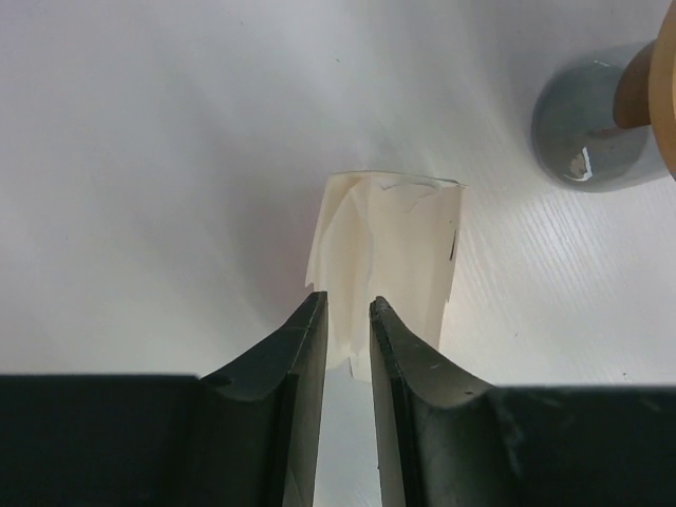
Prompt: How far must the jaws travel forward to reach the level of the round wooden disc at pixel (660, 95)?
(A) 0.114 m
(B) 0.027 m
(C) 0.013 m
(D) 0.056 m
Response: (D) 0.056 m

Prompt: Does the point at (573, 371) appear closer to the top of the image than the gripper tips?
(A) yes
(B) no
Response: (B) no

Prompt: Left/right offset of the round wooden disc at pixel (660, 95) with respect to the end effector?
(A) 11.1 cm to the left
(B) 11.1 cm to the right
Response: (B) 11.1 cm to the right

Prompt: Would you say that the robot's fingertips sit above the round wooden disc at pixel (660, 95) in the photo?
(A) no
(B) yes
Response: (A) no

